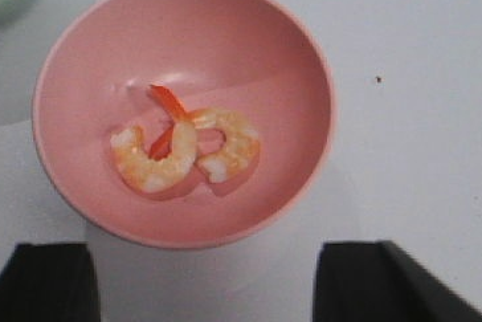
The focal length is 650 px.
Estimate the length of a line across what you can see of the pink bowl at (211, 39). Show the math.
Physical size ≈ 13.1 cm
Edges: (33, 113), (334, 113)
Size in pixels = 334 − 33 = 301 px
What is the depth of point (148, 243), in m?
0.254
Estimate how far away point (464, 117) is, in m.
0.345
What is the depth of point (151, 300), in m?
0.308
